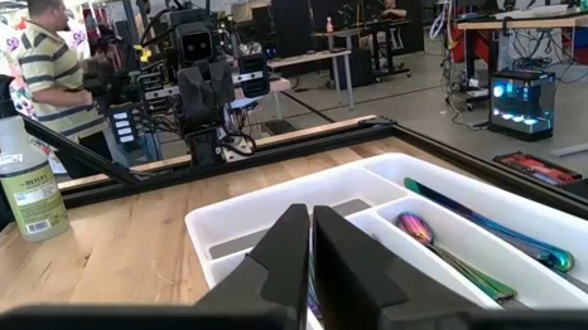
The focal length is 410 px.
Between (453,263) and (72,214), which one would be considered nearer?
(453,263)

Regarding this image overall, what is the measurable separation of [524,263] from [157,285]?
35.6cm

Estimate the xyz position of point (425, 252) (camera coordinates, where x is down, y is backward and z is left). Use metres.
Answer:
(0.076, -0.364, -0.114)

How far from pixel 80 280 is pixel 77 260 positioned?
0.056 m

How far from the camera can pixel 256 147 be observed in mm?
822

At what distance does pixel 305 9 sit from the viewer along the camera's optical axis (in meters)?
5.273

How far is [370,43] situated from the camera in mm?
5617

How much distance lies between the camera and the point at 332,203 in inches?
21.67

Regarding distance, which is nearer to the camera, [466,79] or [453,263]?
[453,263]

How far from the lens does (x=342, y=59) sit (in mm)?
5483

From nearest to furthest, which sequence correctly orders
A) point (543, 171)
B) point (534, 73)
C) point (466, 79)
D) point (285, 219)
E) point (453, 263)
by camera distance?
point (285, 219) < point (453, 263) < point (543, 171) < point (534, 73) < point (466, 79)

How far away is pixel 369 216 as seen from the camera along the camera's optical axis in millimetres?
431

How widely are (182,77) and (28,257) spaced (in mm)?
324

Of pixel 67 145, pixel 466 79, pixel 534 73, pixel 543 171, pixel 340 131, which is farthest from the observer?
pixel 466 79

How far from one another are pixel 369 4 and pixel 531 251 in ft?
17.966

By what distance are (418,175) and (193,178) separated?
1.307ft

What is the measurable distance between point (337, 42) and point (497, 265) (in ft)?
18.053

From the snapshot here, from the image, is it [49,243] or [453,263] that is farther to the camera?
[49,243]

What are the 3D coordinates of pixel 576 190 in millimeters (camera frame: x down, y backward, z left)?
(108, -1798, -1193)

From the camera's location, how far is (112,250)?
1.751 feet

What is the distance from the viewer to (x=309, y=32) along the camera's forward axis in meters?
5.377

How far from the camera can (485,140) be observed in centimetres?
341.9

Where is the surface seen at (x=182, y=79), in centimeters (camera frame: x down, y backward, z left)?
(-11.5, -54.6, 15.1)
